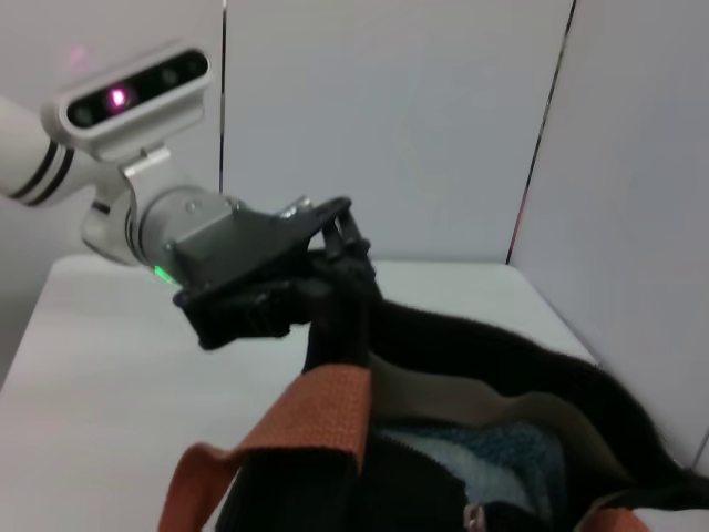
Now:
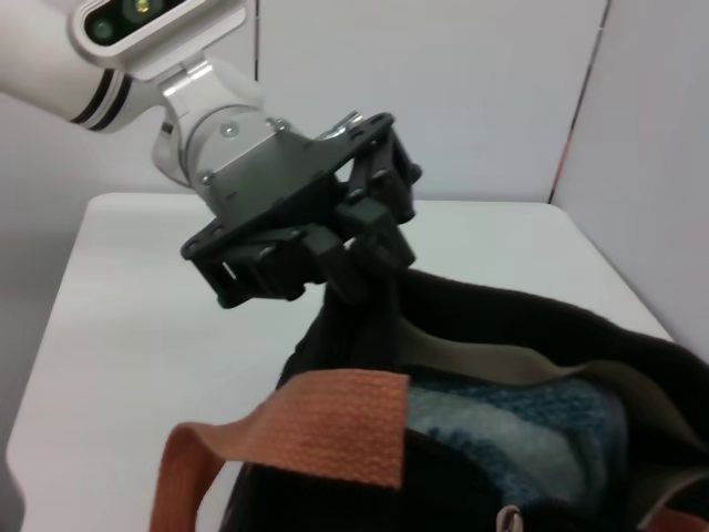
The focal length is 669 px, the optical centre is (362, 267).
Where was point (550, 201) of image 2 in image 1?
[507, 262]
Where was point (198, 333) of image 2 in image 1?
[156, 391]
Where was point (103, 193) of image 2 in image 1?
[69, 255]
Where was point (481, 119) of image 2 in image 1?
[438, 185]
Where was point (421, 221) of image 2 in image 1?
[382, 281]
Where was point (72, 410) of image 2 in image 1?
[24, 469]
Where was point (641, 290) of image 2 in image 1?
[593, 348]
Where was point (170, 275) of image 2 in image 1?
[130, 334]
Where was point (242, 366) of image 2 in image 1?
[198, 424]
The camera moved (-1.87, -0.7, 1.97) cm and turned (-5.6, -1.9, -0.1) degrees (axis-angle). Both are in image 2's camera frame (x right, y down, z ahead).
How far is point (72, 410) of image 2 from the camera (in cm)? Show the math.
Same point in image 1: (24, 469)
Lens distortion: small
Without the rotation = (24, 469) rotated by (5.6, 1.9, 0.1) degrees = (59, 396)
Shift in y = 396 - 410 = -14 px
Pixels from centre = 396 - 267 = 129 px
Depth = (focal length * move down - pixels from centre * move ahead) / shift = (669 * (-0.7) - 129 * 1.97) / (-14) = (-468.3 - 254.13) / (-14) = -722.43 / (-14) = 51.6 cm
